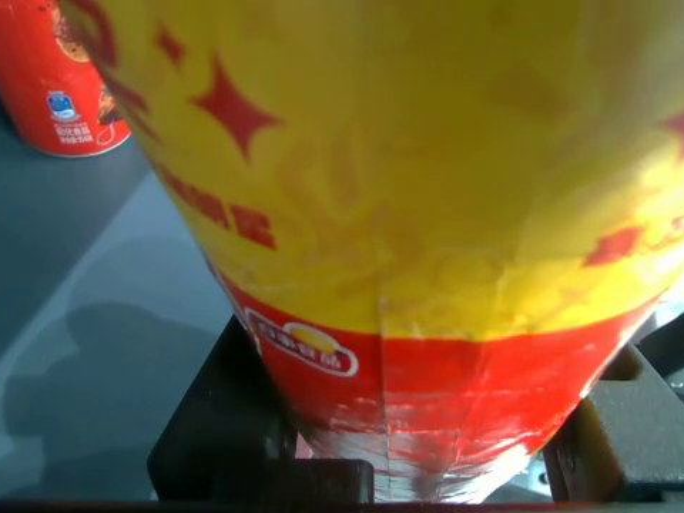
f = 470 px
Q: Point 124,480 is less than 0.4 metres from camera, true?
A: yes
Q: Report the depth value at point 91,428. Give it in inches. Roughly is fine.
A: approximately 8 inches
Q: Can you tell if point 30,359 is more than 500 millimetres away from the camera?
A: no
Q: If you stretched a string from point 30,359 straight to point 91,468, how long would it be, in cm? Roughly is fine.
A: approximately 6 centimetres
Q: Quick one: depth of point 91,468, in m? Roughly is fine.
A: approximately 0.21 metres
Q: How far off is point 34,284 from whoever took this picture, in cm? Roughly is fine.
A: approximately 24 centimetres
